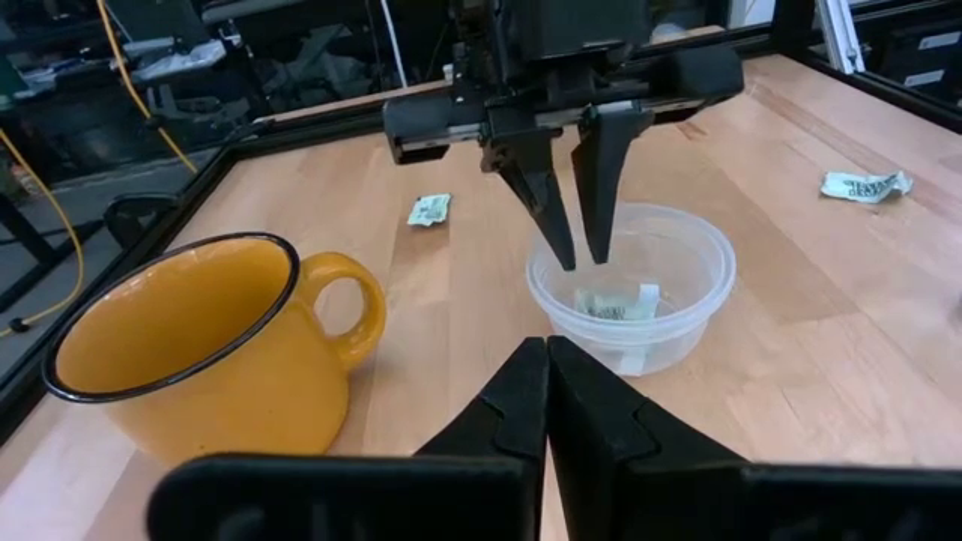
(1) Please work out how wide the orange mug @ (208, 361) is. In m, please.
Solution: 0.132 metres
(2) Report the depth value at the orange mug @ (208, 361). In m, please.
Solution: 0.188 metres
